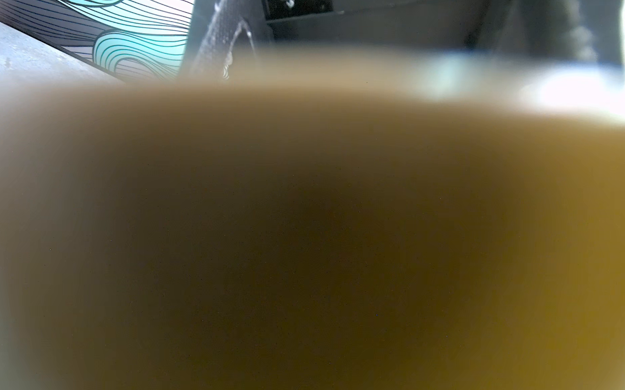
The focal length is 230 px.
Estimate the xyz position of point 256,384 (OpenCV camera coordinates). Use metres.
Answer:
(-0.010, 0.032, 0.040)

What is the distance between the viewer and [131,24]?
49.5 cm

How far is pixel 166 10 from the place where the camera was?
48.5cm

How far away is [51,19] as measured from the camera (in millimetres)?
479

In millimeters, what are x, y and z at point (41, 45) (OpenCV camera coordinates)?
(-539, -279, 435)

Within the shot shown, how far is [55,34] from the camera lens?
49.5 centimetres

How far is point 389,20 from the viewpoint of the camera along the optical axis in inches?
3.60

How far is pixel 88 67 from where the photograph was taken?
46.9cm

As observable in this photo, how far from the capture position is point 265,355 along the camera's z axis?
0.124ft

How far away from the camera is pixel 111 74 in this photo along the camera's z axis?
1.752ft

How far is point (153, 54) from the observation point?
0.53 m
